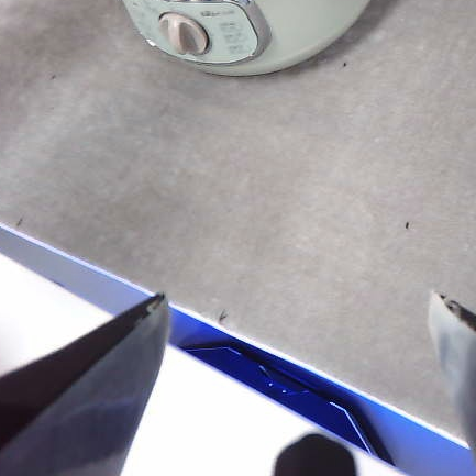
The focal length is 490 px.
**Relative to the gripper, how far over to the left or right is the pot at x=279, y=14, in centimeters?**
2.1 left

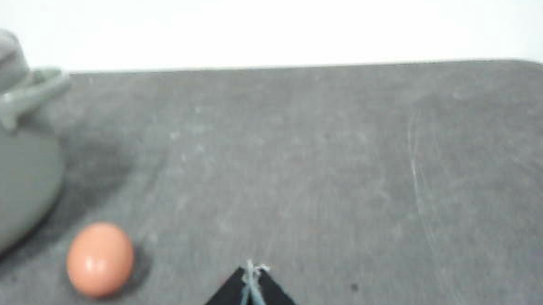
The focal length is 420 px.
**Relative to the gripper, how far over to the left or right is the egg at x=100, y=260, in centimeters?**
10.1 left

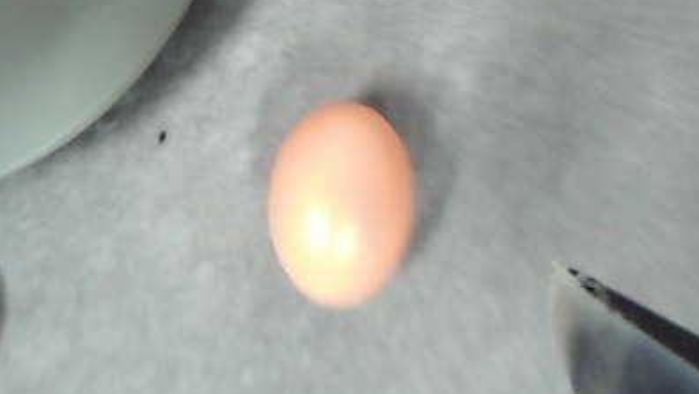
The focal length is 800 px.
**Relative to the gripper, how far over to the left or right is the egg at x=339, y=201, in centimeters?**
1.2 right

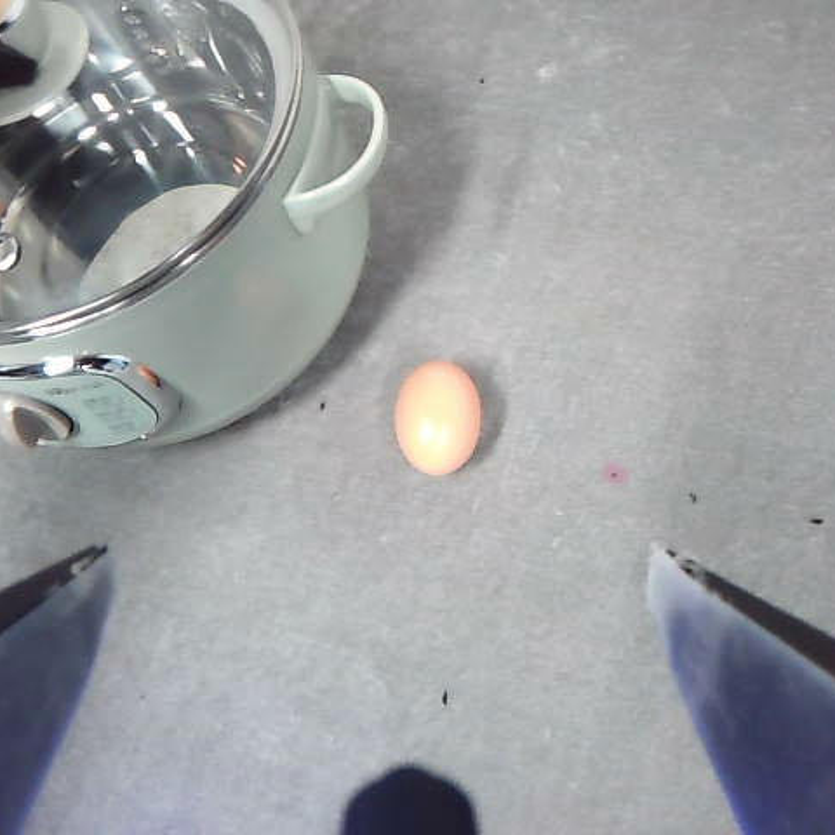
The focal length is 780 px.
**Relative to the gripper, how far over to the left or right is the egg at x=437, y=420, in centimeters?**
1.8 right

